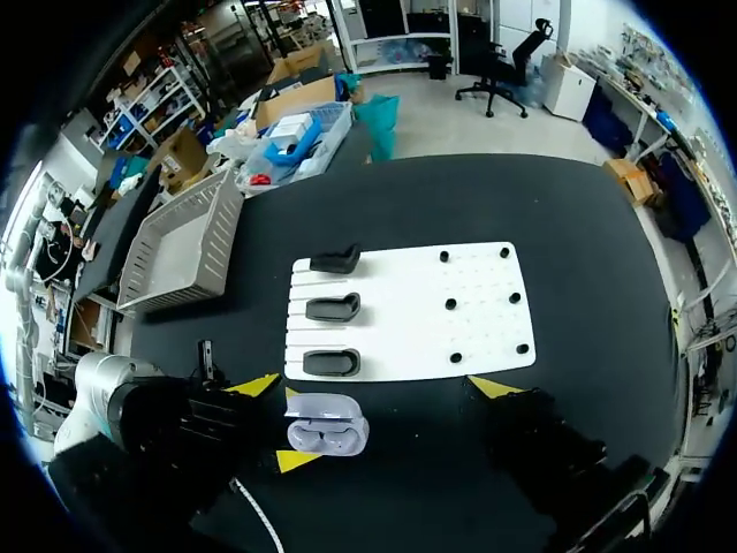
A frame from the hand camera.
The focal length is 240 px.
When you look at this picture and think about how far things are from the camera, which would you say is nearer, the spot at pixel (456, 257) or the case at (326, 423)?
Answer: the case at (326, 423)
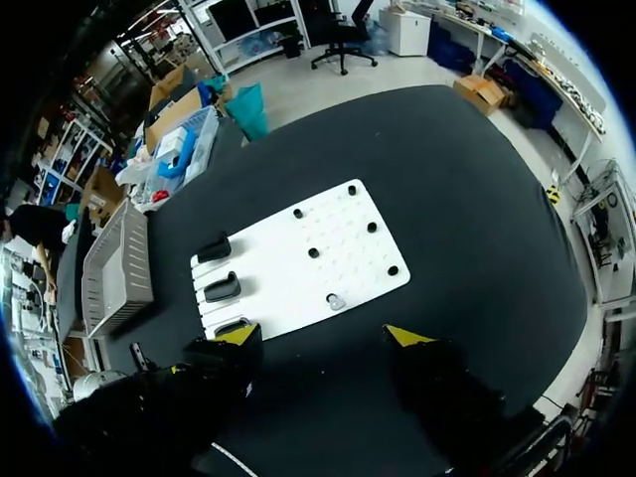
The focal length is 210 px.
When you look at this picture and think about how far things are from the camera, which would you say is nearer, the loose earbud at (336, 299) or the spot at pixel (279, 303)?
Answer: the loose earbud at (336, 299)
